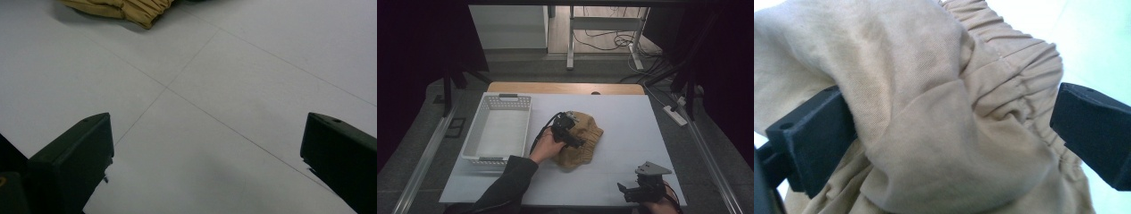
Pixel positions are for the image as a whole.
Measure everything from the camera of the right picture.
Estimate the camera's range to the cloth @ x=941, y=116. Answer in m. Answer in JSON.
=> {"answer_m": 0.065}
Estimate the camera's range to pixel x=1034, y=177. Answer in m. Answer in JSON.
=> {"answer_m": 0.072}
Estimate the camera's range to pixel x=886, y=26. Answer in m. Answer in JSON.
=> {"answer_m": 0.070}
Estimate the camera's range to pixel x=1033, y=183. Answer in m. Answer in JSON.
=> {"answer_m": 0.072}
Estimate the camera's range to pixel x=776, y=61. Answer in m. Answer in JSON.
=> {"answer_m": 0.089}
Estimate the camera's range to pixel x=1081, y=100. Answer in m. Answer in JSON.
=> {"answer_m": 0.074}
